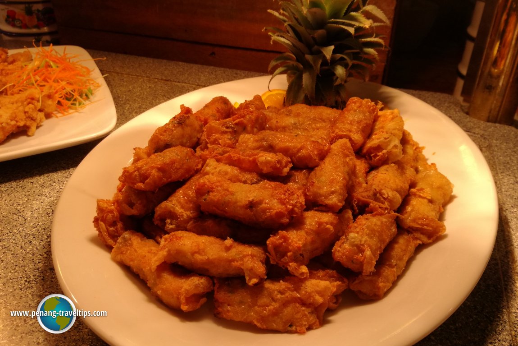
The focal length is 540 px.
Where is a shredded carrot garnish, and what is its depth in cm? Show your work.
Location: (56, 79)
Edges: (20, 70), (95, 89)
Size in pixels = √((95 - 20)² + (89 - 70)²) = 77 px
Actual size ≈ 8.8 cm
Distance from the camera = focal length · actual size / size in pixels = 540 · 8.8 / 77 = 61.7 cm
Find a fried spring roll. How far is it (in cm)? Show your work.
Location: (274, 302)
Edges: (214, 300), (328, 304)
Size in pixels = √((328 - 214)² + (304 - 300)²) = 114 px
Actual size ≈ 7.6 cm
Distance from the camera = focal length · actual size / size in pixels = 540 · 7.6 / 114 = 36.0 cm
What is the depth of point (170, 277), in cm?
37.1
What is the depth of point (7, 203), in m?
0.476
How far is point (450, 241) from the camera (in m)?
0.396
